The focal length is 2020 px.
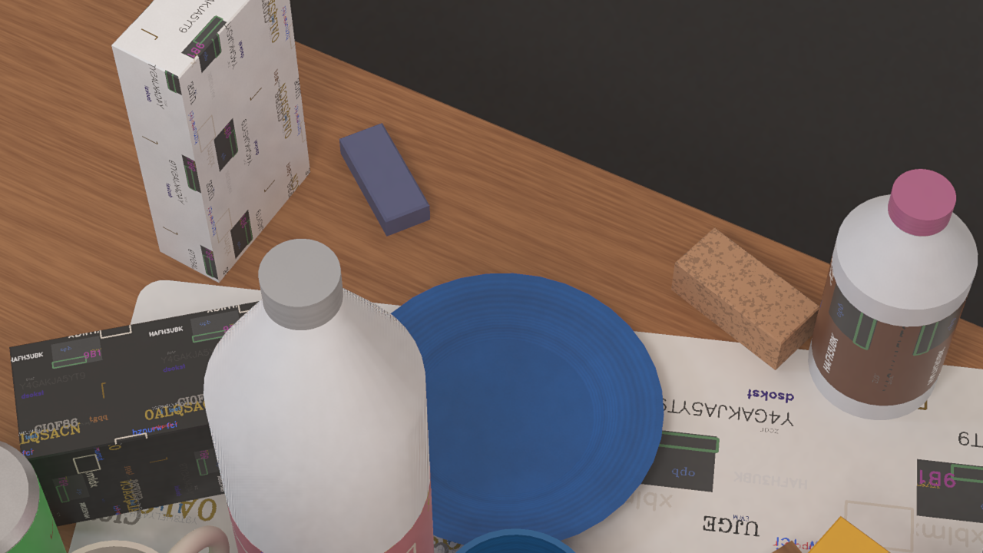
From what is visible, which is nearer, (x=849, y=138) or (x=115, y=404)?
(x=115, y=404)

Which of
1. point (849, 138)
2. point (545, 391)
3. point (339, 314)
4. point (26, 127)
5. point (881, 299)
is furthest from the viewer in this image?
point (849, 138)

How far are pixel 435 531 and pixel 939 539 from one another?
25.5 cm

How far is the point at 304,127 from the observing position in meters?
1.117

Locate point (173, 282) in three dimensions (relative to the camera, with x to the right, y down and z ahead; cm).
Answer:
(-17.5, 0.3, 110.9)

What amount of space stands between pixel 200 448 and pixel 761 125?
0.678 m

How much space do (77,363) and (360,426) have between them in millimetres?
272

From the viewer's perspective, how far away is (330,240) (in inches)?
44.34

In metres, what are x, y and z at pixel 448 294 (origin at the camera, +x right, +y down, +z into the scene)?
(-0.023, 0.010, 1.089)

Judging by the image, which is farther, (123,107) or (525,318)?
(123,107)

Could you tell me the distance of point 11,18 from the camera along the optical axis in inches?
47.89

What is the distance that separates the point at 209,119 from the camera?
101.1 centimetres

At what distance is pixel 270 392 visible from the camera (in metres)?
0.763

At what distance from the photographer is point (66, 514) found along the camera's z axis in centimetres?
101.7

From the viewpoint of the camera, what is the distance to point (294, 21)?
173.9 centimetres

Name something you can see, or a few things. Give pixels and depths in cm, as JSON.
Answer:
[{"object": "bottle", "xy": [892, 299], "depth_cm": 97.3}]

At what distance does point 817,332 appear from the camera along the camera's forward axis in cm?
105.0

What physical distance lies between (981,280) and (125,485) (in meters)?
0.788
